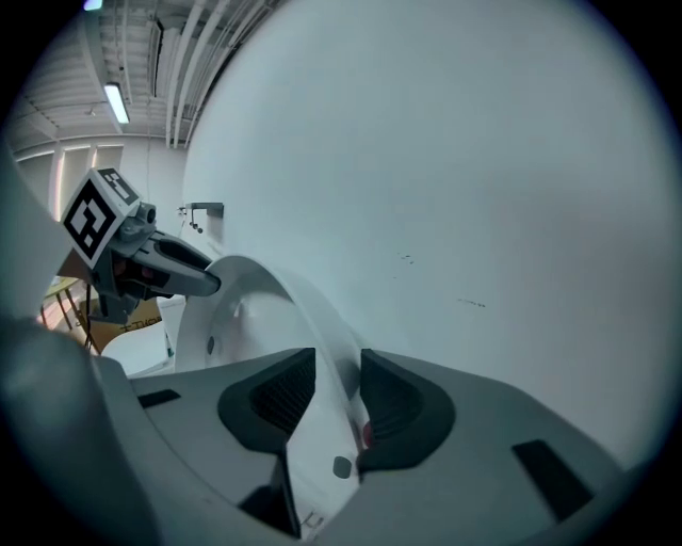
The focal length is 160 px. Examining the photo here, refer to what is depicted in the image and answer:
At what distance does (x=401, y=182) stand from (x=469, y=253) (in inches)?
3.43

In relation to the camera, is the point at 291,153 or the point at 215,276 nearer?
the point at 215,276

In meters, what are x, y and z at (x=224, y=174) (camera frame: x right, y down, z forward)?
(-0.388, -0.327, 0.425)

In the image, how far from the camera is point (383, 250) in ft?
0.51

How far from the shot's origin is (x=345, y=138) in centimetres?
16.1

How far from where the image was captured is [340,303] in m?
0.20

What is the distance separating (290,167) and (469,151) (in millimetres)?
236

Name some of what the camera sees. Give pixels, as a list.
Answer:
- lid (265, 287)

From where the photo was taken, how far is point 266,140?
0.26 m

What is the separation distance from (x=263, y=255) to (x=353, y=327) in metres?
0.22

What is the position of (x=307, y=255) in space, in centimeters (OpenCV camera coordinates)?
(-4.5, -2.3, 22.0)

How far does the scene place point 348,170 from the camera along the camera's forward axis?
0.543 feet

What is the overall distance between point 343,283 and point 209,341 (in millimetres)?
223

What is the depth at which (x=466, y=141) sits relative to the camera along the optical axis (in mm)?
94

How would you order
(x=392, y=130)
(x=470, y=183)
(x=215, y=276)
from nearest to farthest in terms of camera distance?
(x=470, y=183)
(x=392, y=130)
(x=215, y=276)

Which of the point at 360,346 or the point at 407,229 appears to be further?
the point at 360,346

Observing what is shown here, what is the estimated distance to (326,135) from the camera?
0.18 meters

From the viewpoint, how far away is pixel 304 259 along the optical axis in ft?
0.74
